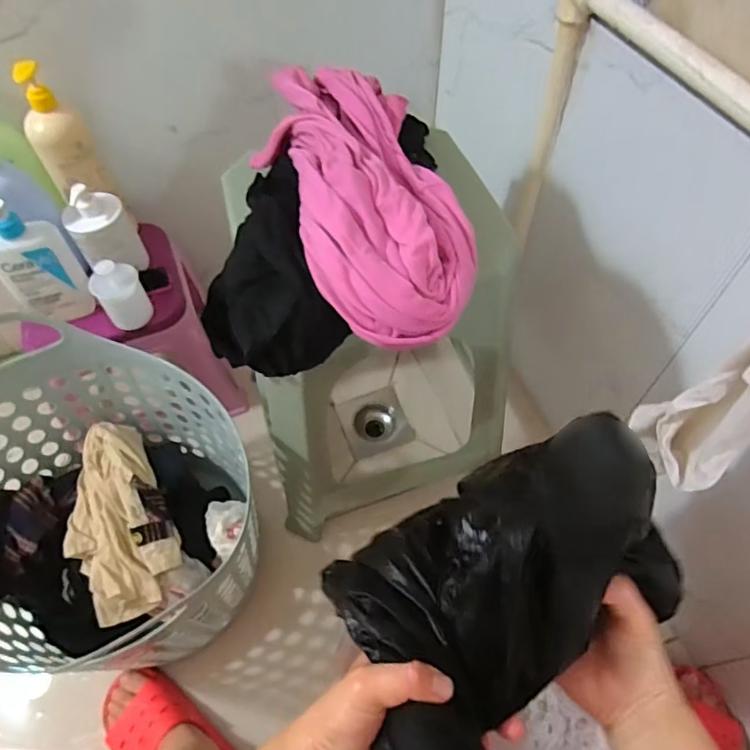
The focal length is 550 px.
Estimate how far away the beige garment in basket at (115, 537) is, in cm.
75.2
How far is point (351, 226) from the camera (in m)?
0.465
